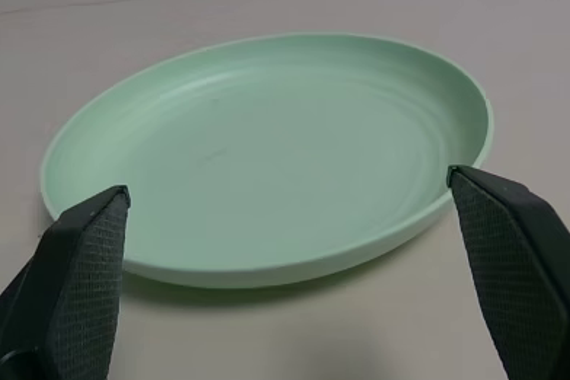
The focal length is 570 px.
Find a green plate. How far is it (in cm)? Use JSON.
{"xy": [279, 160], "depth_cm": 26.3}
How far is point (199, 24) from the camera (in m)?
0.460
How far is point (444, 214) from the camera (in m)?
0.224
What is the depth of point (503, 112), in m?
0.277
